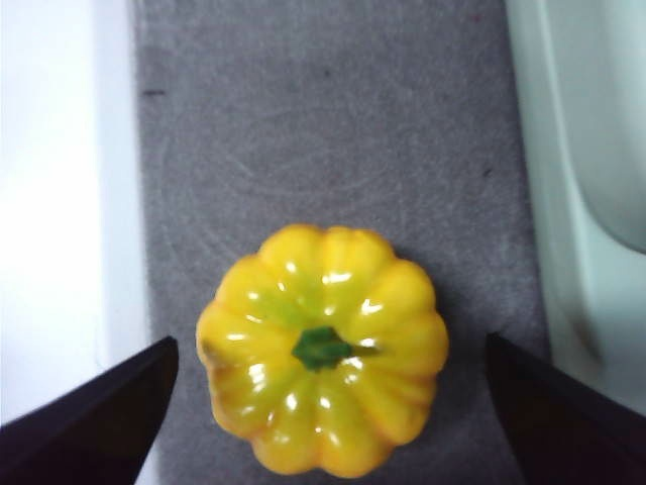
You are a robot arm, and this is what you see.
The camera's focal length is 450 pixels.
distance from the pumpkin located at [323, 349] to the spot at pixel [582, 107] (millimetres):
97
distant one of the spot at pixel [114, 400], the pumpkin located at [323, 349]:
pumpkin located at [323, 349]
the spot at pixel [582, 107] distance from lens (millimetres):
124
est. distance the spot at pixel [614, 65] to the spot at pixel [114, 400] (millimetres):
136
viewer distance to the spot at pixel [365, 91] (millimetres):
192
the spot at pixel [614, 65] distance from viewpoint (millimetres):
111
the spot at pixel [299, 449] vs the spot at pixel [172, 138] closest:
spot at pixel [299, 449]
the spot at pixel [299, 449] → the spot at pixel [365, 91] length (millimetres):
139
